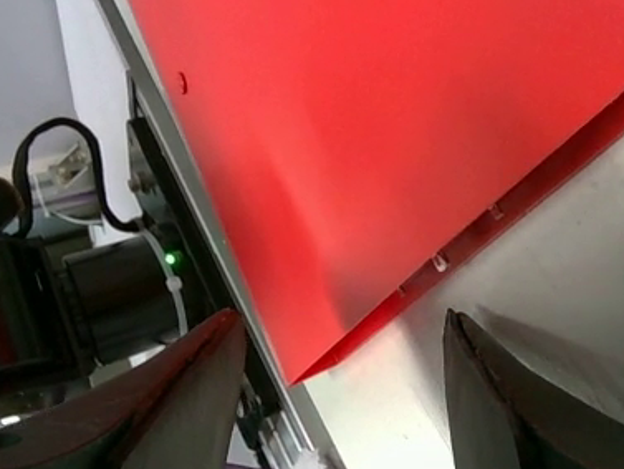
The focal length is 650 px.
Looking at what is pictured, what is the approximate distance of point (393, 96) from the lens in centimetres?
13.1

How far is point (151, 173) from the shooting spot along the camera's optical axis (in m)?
0.378

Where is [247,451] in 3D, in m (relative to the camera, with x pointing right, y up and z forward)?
(-0.039, -0.134, 0.399)

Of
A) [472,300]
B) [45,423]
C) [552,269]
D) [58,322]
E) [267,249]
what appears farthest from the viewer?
[58,322]

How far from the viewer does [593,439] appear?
74mm

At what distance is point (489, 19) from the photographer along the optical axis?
4.08 inches

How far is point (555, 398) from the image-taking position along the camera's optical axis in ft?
0.297

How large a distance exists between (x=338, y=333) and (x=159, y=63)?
141 mm

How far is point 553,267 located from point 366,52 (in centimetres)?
5.8

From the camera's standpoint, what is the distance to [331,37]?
0.480ft

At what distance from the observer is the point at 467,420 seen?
11.1 centimetres

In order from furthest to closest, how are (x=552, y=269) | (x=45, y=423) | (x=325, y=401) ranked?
(x=325, y=401)
(x=552, y=269)
(x=45, y=423)

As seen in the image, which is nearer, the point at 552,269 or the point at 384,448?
the point at 552,269

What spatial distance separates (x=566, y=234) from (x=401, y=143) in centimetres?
3.9

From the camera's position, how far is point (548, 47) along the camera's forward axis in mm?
94

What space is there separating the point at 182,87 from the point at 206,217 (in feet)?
0.353

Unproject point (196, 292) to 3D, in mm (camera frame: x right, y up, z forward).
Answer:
(-61, -31, 352)

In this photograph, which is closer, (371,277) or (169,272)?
(371,277)

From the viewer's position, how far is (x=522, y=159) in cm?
10.4

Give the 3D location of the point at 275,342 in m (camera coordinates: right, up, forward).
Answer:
(-0.012, -0.037, 0.224)

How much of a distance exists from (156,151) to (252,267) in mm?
179

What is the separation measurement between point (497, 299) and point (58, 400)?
26.0 cm

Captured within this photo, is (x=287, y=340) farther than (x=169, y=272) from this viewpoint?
No
